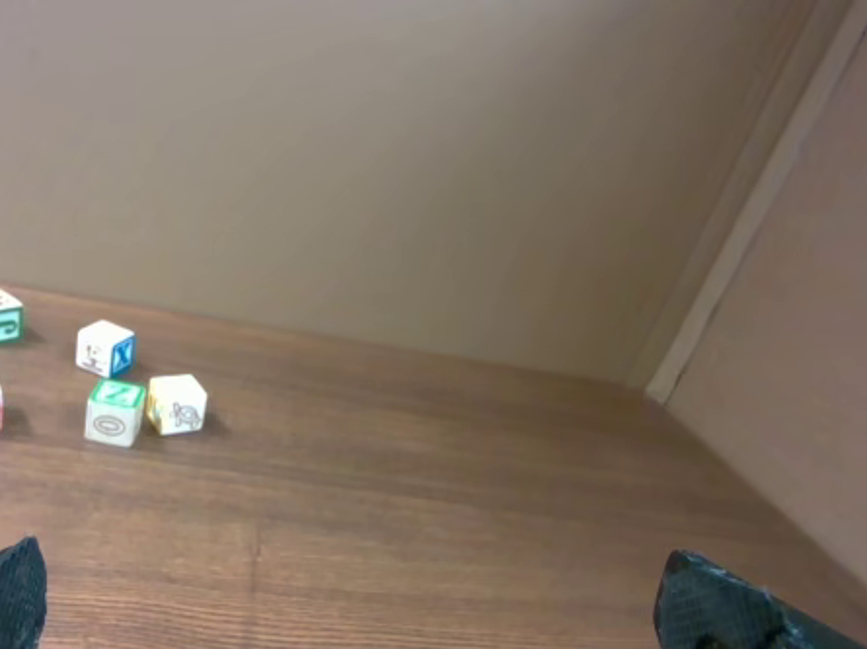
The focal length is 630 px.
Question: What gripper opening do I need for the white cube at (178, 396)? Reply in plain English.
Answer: I'd estimate 0.04 meters.

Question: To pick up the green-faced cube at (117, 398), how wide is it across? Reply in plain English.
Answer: 0.03 meters, roughly.

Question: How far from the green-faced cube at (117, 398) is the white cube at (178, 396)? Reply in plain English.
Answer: About 0.04 meters, straight-line.

